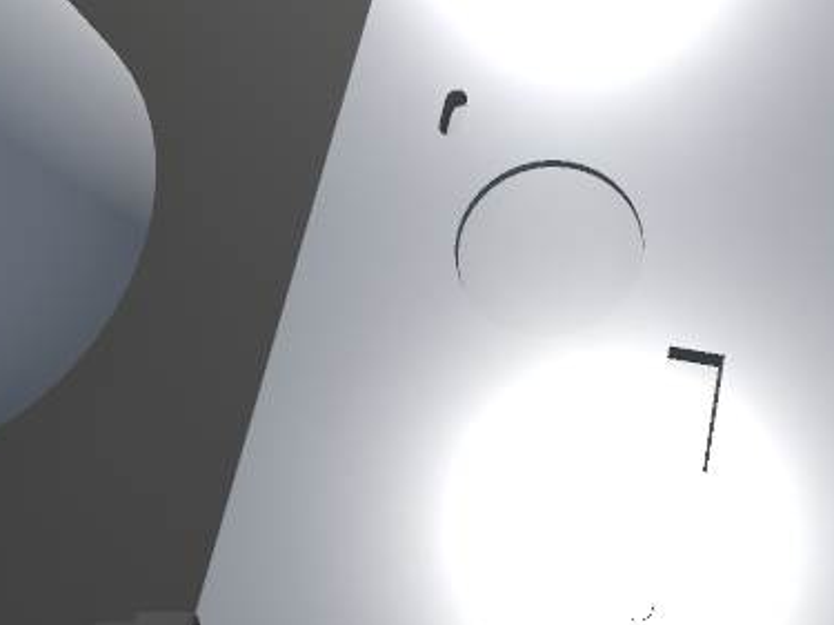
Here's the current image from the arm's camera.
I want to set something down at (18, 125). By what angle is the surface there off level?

Approx. 90 degrees

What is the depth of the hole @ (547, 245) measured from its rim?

Approx. 0.3 cm

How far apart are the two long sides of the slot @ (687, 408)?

Approx. 1.1 cm

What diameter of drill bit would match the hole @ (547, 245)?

Approx. 4.1 cm

